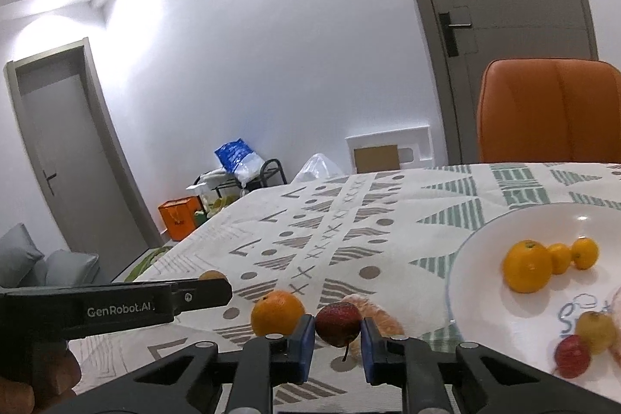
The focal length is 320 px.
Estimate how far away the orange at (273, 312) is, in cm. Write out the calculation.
Actual size ~ 4.1 cm
Edge pixels: (251, 313), (304, 312)
Apparent size = sqrt((304 - 251)**2 + (313 - 312)**2) = 53 px
Depth = focal length * actual size / apparent size = 320 * 4.1 / 53 = 24.8 cm
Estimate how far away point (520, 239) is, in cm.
22.7
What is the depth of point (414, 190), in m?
0.40
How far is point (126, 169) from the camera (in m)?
2.21
